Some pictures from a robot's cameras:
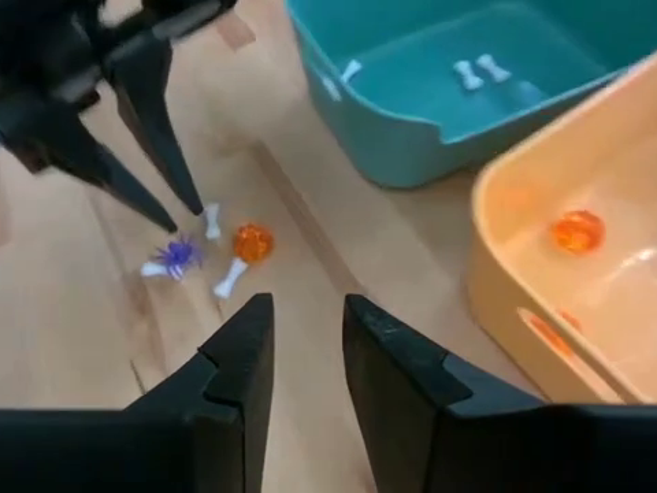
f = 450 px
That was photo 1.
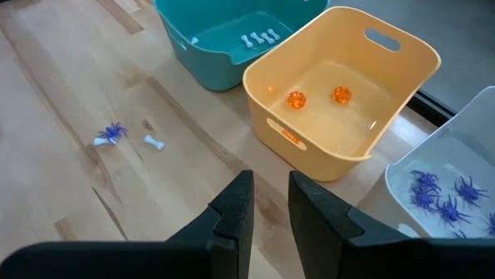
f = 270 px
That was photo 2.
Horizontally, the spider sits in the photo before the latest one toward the left.
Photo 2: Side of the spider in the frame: right.
